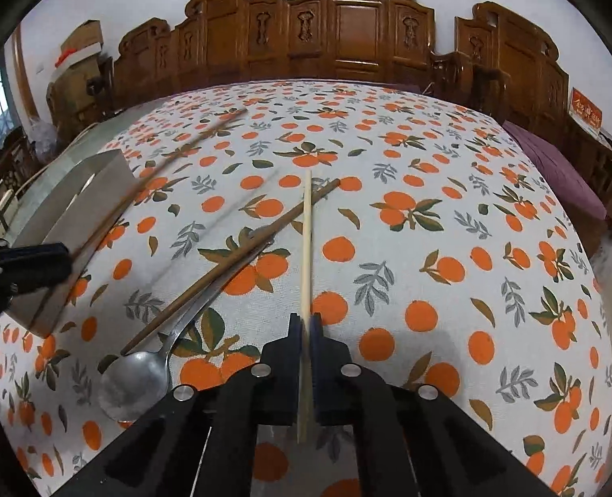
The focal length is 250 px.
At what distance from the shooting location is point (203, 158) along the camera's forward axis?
0.258 metres

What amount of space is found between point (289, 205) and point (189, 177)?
0.409ft

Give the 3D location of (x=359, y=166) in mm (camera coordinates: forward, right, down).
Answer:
(226, 51, -79)

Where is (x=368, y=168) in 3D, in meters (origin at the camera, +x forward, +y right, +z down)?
(0.223, 0.059, -0.076)

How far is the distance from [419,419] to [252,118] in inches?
15.33

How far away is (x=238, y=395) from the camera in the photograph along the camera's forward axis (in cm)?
6.3

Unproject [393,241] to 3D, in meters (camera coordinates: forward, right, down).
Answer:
(0.165, 0.061, -0.005)

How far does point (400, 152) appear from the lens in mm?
246

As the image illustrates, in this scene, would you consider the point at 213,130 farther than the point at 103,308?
Yes

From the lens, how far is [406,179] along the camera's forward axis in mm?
211

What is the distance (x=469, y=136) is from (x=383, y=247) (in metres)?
0.302

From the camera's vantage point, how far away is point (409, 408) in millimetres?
64

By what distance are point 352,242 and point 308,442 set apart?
124mm

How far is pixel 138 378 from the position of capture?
0.107 m

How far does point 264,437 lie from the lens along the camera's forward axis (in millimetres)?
91

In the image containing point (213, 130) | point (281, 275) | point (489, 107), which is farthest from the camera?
point (489, 107)

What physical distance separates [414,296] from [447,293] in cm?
2.4

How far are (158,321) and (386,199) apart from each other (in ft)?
0.623

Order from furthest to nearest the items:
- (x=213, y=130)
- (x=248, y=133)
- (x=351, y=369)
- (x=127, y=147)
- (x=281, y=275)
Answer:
(x=127, y=147) > (x=213, y=130) > (x=248, y=133) > (x=281, y=275) > (x=351, y=369)

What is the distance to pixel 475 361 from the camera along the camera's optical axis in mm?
106

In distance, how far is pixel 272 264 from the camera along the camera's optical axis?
6.15 inches

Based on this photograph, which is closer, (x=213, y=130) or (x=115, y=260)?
(x=115, y=260)

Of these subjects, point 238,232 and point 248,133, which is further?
point 248,133
